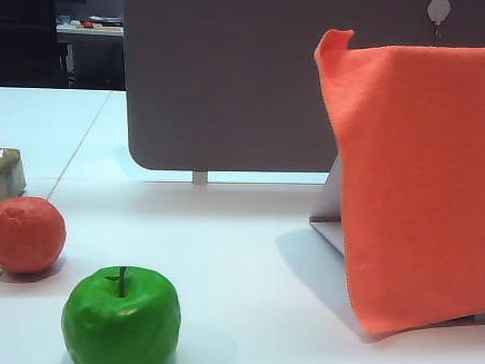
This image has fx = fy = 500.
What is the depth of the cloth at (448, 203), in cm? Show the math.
Physical size ≈ 22.6 cm
Edges: (448, 48), (448, 318)
Size in the image = 318 − 48 = 270 px
Depth = focal length × physical size ÷ size in the image = 500 × 22.6 ÷ 270 = 41.9 cm
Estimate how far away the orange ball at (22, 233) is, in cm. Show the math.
Physical size ≈ 6.7 cm
Edges: (22, 197), (22, 272)
Size in the image = 272 − 197 = 75 px
Depth = focal length × physical size ÷ size in the image = 500 × 6.7 ÷ 75 = 44.7 cm
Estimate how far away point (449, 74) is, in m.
0.41
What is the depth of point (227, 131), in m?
0.71
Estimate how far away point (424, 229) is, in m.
0.42
